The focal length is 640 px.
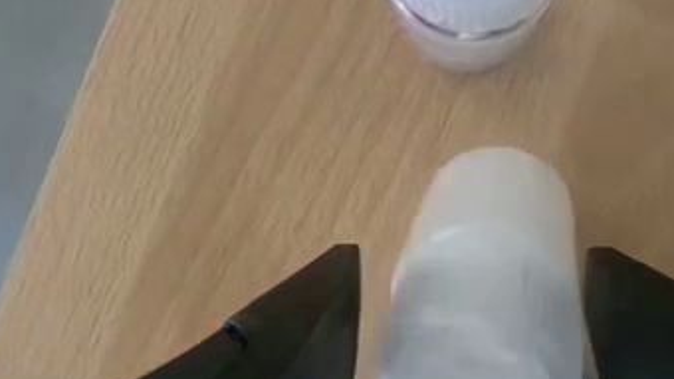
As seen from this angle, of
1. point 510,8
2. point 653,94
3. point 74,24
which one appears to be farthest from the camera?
point 74,24

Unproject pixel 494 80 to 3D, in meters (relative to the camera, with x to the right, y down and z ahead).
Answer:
(0.038, -0.026, 0.149)

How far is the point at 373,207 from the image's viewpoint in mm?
155

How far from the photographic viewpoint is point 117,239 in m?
0.169

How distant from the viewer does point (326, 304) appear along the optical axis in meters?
0.082

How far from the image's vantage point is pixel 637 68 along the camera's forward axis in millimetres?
143

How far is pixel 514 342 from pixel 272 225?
0.260 feet

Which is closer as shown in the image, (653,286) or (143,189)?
(653,286)

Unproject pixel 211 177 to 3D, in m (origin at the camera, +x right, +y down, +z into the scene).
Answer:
(-0.030, -0.003, 0.163)

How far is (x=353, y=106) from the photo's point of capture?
0.506ft

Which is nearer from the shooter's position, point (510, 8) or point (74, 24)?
point (510, 8)

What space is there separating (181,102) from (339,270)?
3.43 inches

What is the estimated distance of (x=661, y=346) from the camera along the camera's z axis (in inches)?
2.95

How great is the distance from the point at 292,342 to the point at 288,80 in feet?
0.315

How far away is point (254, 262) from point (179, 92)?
4.6 centimetres

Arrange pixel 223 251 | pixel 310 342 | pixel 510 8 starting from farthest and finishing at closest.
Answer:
pixel 223 251, pixel 510 8, pixel 310 342

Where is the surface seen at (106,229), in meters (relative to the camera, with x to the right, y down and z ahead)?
(-0.057, 0.010, 0.170)

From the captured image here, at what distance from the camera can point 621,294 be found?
3.37 inches

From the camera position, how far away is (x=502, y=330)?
0.094 meters

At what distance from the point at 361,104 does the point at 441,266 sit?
6.2cm

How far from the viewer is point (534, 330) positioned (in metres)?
0.095

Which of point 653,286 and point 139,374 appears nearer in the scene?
point 653,286

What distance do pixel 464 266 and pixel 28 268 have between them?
4.78 inches
